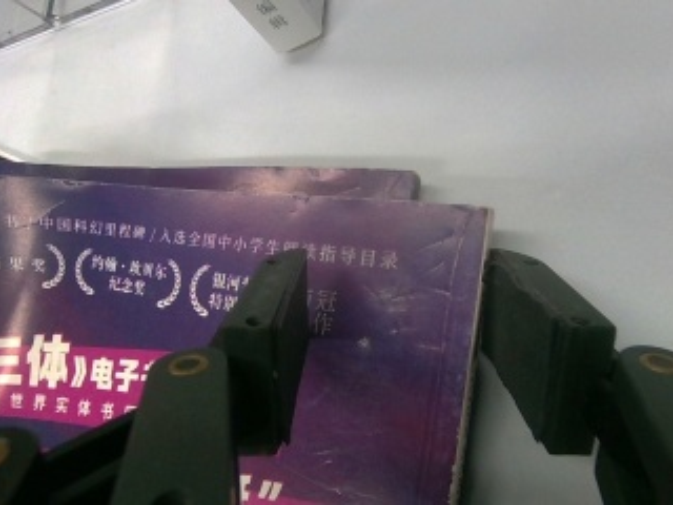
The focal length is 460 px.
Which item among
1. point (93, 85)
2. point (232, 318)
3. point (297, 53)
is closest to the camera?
point (232, 318)

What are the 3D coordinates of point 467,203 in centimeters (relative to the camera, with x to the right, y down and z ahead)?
(3.3, -1.3, 11.5)

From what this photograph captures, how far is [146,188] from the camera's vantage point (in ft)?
0.440

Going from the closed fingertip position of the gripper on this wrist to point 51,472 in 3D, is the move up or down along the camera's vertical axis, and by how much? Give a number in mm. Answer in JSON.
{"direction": "down", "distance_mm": 19}

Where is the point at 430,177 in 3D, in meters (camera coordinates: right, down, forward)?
(0.025, -0.020, 0.121)

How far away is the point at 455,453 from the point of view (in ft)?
0.299

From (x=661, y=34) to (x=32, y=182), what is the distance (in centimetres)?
17.4

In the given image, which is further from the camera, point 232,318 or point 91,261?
point 91,261

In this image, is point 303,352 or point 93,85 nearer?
point 303,352

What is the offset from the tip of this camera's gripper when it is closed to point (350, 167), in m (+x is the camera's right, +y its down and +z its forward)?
(-0.010, -0.032, 0.021)

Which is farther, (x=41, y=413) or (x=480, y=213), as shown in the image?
(x=41, y=413)

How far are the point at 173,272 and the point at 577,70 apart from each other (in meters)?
0.115

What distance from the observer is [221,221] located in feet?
0.381

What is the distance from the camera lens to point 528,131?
111mm

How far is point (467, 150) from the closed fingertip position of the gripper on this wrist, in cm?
3.9

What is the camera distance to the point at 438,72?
125 mm

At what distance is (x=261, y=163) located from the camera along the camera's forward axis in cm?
14.9

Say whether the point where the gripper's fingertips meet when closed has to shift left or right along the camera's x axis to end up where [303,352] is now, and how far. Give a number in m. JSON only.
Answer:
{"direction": "left", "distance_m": 0.020}

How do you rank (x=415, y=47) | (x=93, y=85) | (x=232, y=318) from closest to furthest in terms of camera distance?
(x=232, y=318) < (x=415, y=47) < (x=93, y=85)

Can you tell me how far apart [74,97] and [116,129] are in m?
0.038

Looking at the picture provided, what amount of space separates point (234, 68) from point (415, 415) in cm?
13.3

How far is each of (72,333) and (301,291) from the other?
9.5 centimetres

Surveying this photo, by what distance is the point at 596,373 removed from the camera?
0.209ft

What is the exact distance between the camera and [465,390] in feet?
0.278

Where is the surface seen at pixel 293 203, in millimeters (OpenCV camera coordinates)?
(-10, -11, 106)

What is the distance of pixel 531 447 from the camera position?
3.85 inches

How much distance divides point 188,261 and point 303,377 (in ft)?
0.161
